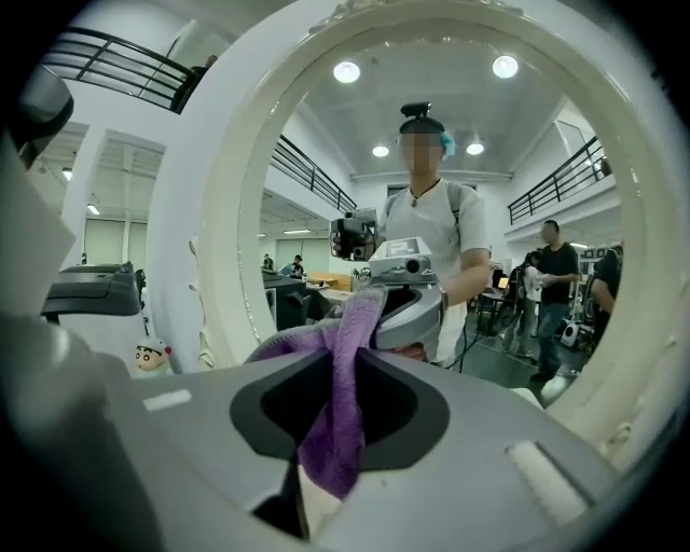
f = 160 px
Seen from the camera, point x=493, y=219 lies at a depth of 172 inches.
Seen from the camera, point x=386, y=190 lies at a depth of 220 inches.
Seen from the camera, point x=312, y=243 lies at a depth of 239 inches.
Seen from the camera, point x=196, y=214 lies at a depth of 9 inches.
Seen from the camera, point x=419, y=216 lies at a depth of 20 inches.
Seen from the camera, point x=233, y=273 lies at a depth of 7 inches.
